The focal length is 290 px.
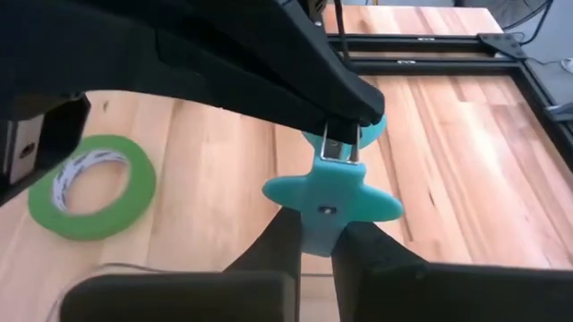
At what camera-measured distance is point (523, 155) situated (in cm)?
40.2

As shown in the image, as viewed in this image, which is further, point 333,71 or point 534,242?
point 534,242

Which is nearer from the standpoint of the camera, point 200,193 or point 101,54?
point 101,54

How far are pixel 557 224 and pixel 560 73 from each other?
0.280 m

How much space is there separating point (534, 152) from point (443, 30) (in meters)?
0.277

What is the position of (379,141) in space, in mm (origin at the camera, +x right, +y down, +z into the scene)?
(130, -29, 398)

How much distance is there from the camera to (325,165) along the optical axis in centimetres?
7.8

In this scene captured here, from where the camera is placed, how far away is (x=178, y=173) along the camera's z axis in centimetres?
35.2

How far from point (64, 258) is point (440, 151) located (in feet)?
1.521

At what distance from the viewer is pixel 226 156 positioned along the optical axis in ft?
1.211

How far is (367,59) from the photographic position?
47.0 cm

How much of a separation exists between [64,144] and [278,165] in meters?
0.263

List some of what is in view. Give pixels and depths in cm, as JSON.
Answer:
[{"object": "teal staple remover", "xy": [331, 199], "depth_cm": 8.4}]

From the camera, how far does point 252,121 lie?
15.84 inches

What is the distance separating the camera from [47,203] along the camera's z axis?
304 millimetres

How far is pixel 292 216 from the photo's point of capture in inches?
3.50

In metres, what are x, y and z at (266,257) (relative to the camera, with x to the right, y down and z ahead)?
(-0.004, 0.021, 0.064)

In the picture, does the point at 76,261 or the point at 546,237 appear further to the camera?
the point at 546,237
